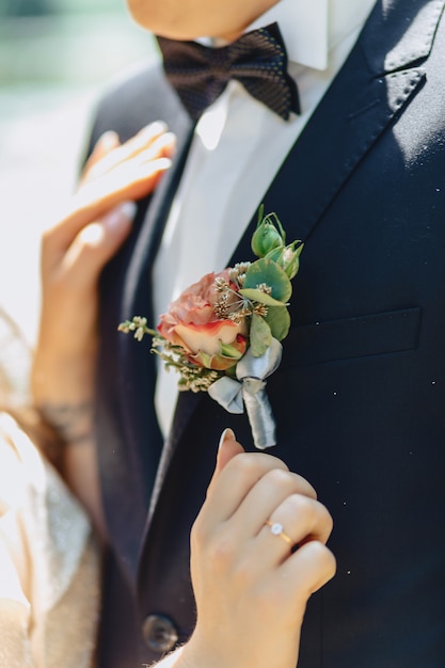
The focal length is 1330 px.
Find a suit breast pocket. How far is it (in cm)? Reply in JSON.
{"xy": [353, 337], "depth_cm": 93.7}
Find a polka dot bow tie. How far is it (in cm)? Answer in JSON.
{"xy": [229, 64], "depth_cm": 107.5}
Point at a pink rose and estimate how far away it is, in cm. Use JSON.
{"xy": [204, 327], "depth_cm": 89.3}
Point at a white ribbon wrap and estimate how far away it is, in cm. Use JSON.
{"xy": [251, 393], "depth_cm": 92.2}
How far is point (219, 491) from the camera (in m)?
0.892
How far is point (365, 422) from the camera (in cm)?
94.3
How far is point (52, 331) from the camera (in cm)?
120.8
